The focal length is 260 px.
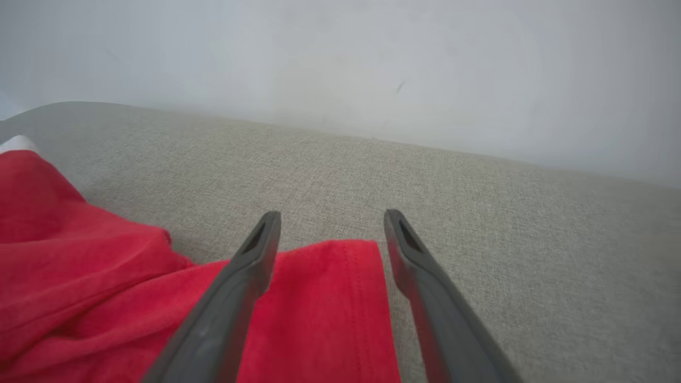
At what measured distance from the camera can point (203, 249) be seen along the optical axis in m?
0.14

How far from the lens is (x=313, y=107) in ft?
1.36

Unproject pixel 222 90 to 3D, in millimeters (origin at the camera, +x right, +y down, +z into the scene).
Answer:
(-202, -208, 443)

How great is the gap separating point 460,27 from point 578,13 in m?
0.11

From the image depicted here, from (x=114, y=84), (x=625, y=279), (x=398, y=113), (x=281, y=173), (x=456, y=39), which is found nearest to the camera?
(x=625, y=279)

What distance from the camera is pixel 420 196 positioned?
0.17m

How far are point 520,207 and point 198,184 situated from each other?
211mm

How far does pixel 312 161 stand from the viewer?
19.9 centimetres

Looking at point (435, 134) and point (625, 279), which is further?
point (435, 134)

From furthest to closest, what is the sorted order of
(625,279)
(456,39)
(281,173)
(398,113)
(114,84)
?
1. (114,84)
2. (398,113)
3. (456,39)
4. (281,173)
5. (625,279)

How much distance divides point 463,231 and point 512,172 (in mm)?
82

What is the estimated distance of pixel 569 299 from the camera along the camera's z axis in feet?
0.39

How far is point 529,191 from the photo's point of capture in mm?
174

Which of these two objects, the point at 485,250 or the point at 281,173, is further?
the point at 281,173

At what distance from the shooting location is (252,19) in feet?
1.16

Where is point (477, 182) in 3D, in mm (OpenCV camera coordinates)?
(95, -21, 181)

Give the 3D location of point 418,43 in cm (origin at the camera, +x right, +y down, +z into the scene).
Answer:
(9.4, -20.3, 31.2)

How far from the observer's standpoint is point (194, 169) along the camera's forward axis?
18.9 centimetres

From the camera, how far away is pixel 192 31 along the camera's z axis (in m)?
0.39

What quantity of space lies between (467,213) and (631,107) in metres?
0.31

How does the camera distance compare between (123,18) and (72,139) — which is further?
(123,18)

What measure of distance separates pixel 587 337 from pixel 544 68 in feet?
1.01

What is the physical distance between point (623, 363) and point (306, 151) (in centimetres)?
21.1
